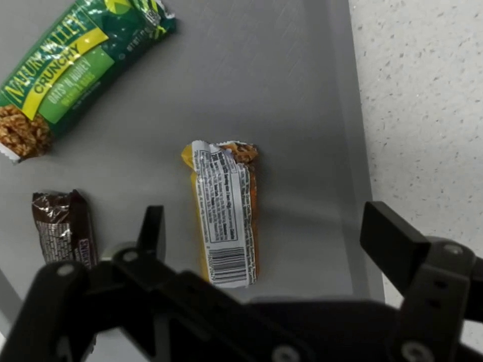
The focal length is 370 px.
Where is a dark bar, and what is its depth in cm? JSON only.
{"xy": [66, 226], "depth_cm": 24.6}
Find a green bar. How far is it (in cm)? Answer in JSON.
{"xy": [70, 75], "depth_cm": 20.6}
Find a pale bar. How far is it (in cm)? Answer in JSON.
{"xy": [227, 216], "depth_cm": 24.4}
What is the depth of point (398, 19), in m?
0.228
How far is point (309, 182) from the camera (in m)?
0.270
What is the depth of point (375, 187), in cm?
27.8
